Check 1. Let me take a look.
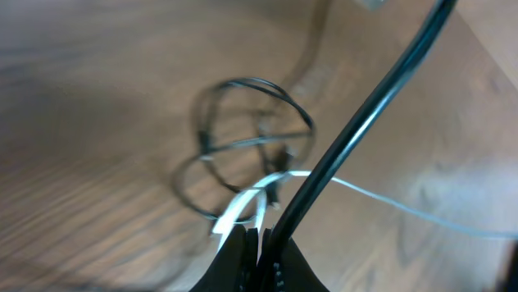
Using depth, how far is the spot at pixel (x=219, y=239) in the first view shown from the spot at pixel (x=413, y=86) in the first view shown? 42.0 cm
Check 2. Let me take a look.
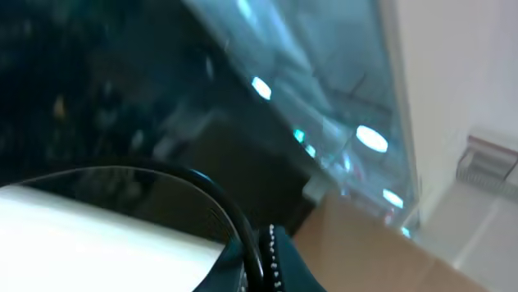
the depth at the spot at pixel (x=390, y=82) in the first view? 7.3 cm
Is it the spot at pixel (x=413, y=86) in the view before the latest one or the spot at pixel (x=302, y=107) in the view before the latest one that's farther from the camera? the spot at pixel (x=413, y=86) in the view before the latest one
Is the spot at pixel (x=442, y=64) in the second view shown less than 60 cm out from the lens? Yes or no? no
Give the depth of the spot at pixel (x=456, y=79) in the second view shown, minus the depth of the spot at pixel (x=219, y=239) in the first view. 111.9 cm
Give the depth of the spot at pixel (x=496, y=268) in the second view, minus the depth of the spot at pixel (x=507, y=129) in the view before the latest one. 199.9 cm
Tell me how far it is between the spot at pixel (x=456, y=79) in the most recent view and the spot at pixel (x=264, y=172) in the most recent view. 120.6 cm
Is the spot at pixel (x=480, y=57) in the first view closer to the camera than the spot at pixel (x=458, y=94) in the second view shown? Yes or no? yes
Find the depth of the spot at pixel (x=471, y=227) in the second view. 279.1 cm
